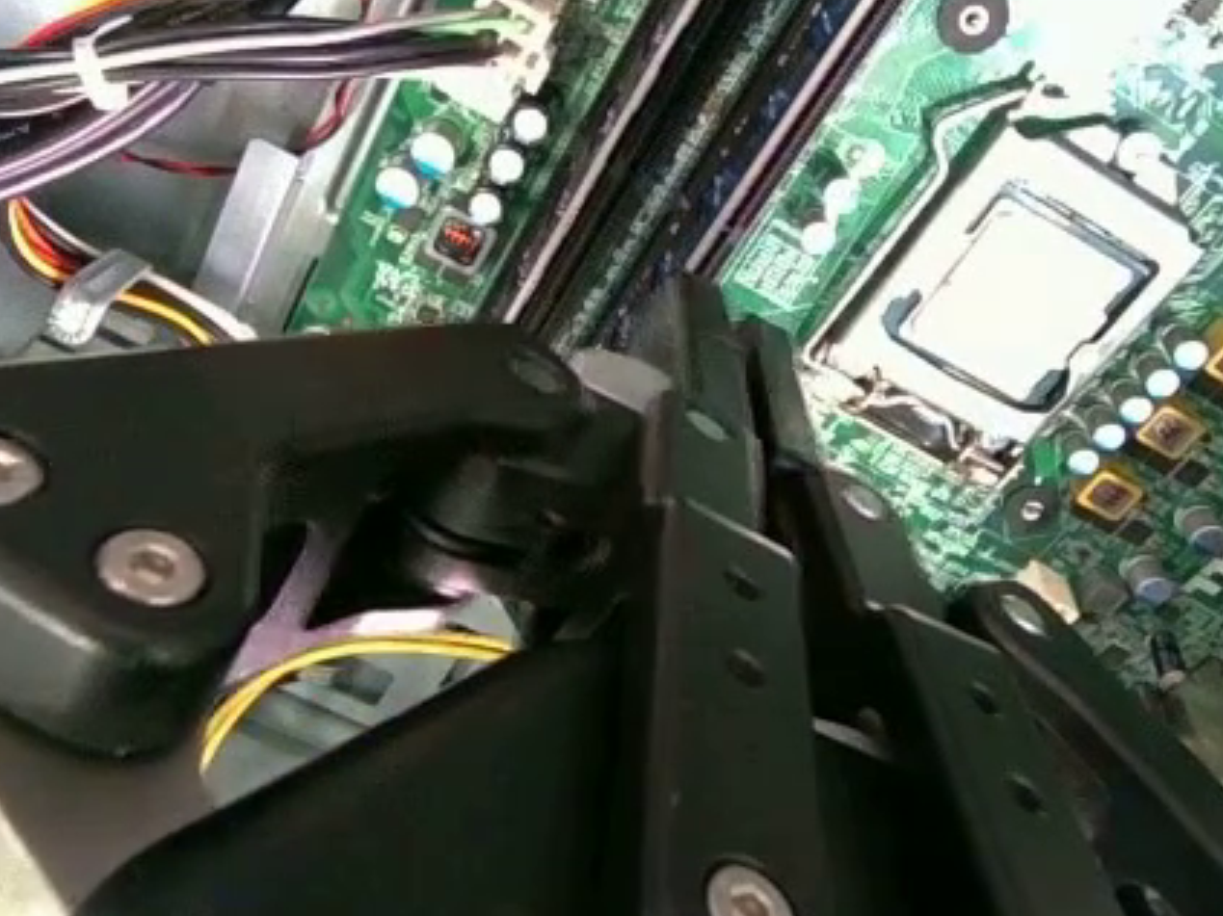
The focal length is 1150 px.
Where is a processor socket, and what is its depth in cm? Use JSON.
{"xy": [1039, 258], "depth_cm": 20.9}
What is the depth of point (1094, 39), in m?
0.19
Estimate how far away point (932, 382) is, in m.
0.23
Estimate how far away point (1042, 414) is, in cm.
22.7
